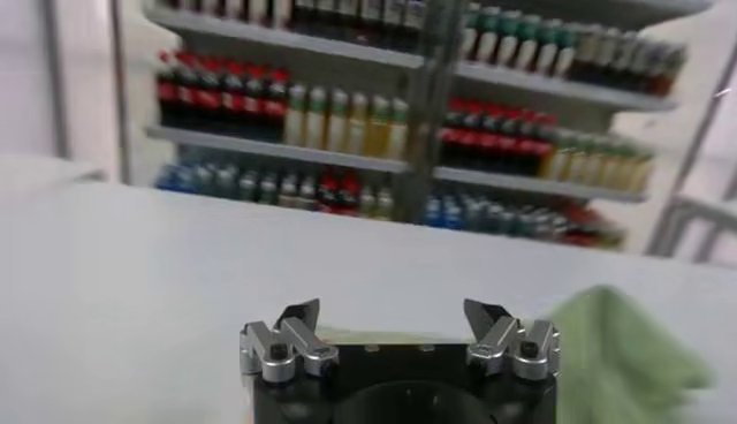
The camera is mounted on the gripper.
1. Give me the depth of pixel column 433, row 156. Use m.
It's about 1.237 m away.
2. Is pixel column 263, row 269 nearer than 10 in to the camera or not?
No.
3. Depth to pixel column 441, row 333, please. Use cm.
36.3 cm.
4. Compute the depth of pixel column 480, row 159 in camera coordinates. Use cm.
141.2 cm or so.
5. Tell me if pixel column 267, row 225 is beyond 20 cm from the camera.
Yes.
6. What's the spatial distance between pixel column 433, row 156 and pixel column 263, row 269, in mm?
Around 924 mm.
